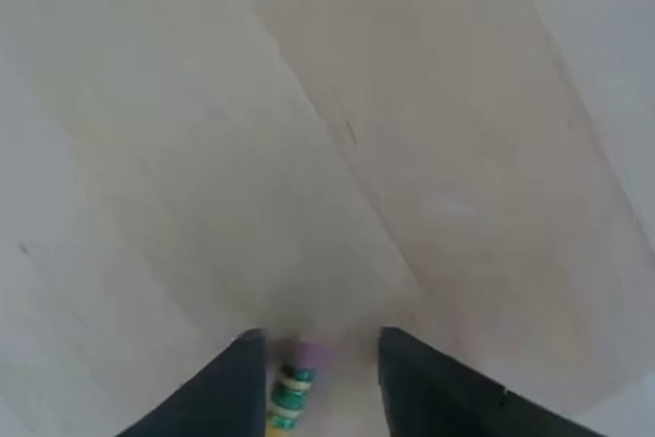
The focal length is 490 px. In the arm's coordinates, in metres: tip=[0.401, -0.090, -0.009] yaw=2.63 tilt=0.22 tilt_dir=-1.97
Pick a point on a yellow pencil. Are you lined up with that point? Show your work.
Yellow pencil: at (289, 400)
Where the gripper would land: (325, 354)
Error right in the image ≈ -0.008 m
Error up in the image ≈ -0.007 m
Image right, in the arm's axes = (cos(yaw), sin(yaw)) = (cos(2.63), sin(2.63)) = (-0.872, 0.490)
Image up, in the arm's axes = (-sin(yaw), cos(yaw)) = (-0.490, -0.872)
Move = error right × image right + error up × image up = -0.008 × (-0.872, 0.490) + (-0.007) × (-0.490, -0.872) = (0.010, 0.002) m
Goal = tip + move = (0.401, -0.090) + (0.010, 0.002) = (0.411, -0.088) m
Distance to move = √(0.010² + 0.002²) = 0.010 m
Lined up (within 0.02 m)? 0.010 < 0.02, so yes
